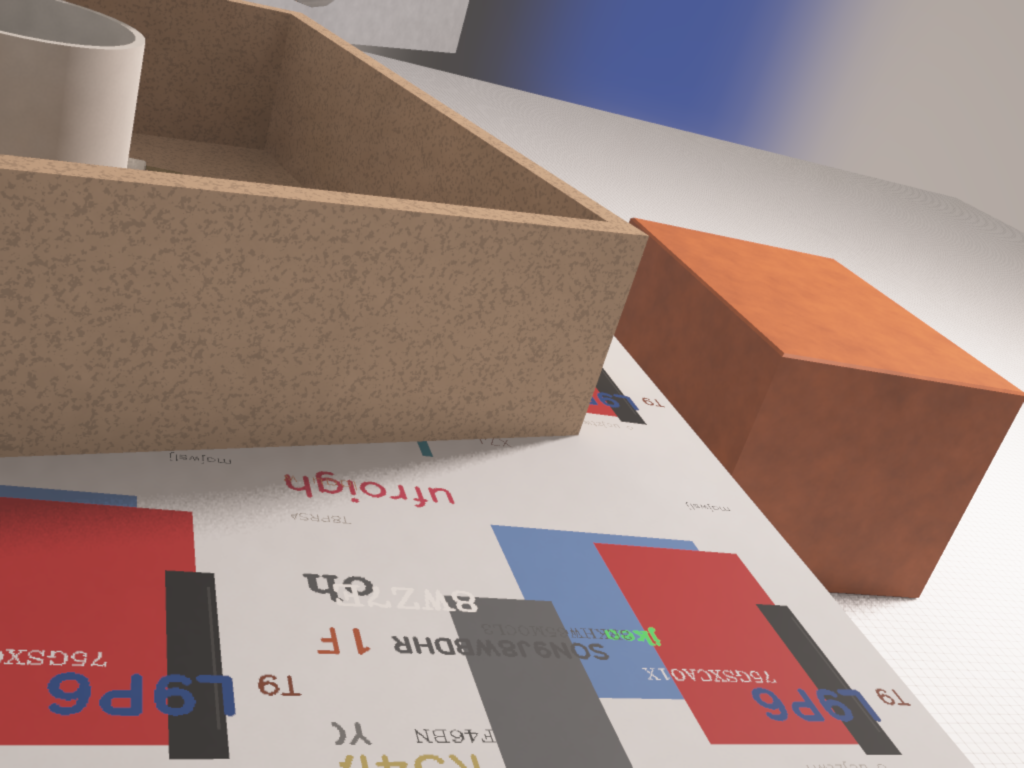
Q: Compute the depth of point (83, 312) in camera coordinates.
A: 26.4 cm from the camera.
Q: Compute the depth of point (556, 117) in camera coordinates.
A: 480.6 cm from the camera.
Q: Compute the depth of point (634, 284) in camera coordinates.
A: 183.0 cm from the camera.
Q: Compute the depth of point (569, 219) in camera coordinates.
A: 34.0 cm from the camera.
